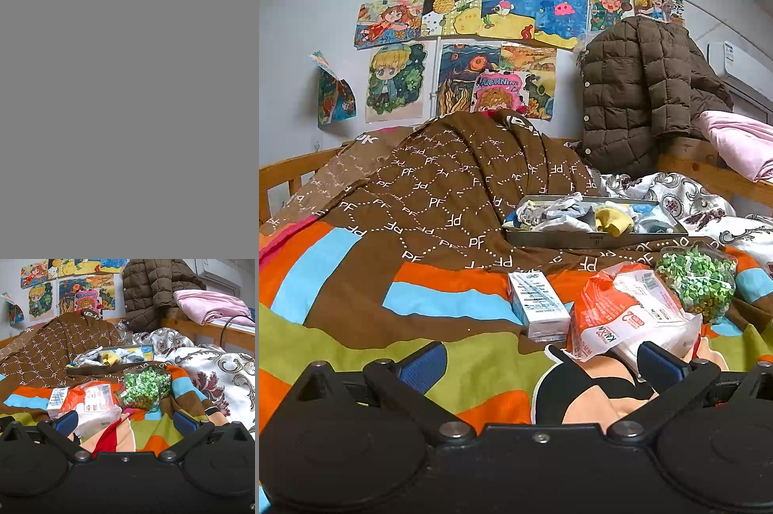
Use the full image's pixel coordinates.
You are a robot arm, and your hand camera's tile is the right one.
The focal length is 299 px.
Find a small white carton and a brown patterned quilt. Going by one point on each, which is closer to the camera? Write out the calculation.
Small white carton: pixel (539, 305), depth ≈ 36.6 cm
Brown patterned quilt: pixel (444, 189), depth ≈ 62.6 cm
Depths: 36.6 < 62.6
Closer to the camera: small white carton
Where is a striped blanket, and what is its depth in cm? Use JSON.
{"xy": [341, 276], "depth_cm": 29.4}
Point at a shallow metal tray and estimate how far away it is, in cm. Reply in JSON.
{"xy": [594, 239], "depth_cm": 54.8}
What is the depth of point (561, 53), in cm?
110.4
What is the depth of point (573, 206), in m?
0.563
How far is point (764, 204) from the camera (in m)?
0.550
